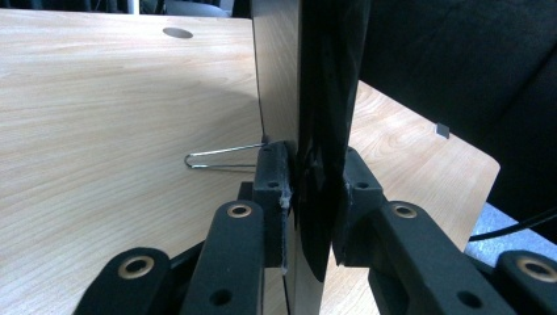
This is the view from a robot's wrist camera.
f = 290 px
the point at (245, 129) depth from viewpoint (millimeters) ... 321
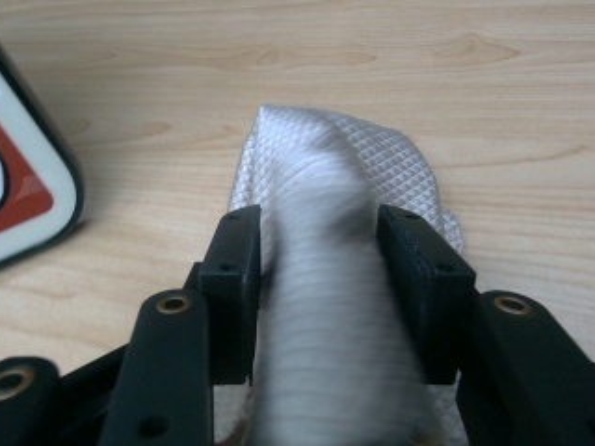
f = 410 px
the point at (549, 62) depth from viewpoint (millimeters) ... 190
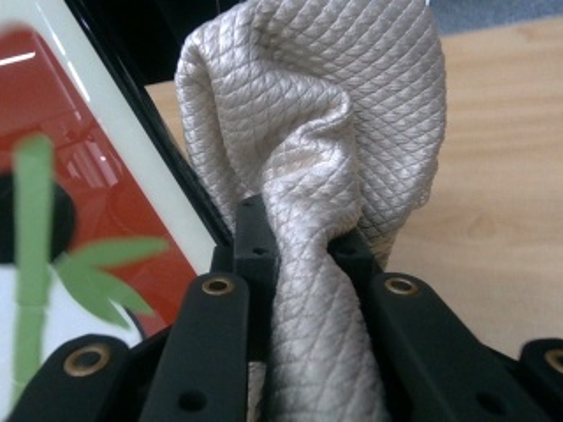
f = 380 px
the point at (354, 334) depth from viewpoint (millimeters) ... 68
